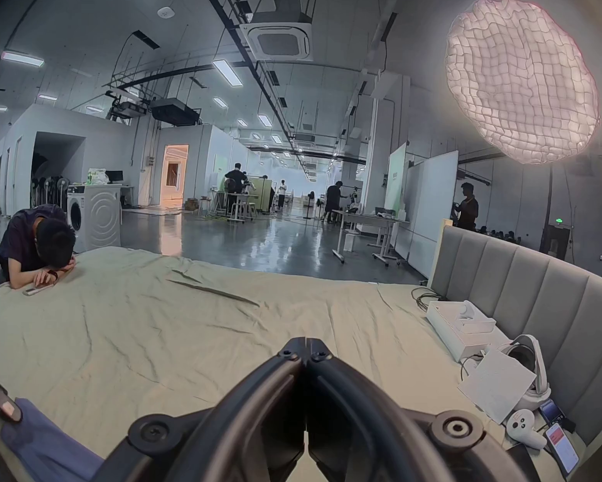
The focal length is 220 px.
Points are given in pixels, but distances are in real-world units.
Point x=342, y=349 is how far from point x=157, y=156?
roughly 28.3 feet
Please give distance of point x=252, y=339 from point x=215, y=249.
About 9.4 feet, straight-line.
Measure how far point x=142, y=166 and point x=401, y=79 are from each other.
Close to 28.7 feet.
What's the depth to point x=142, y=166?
19.5 feet or so.
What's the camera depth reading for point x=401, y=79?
Close to 16.5 feet.
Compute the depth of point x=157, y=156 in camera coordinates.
Somewhere near 21.3 feet.
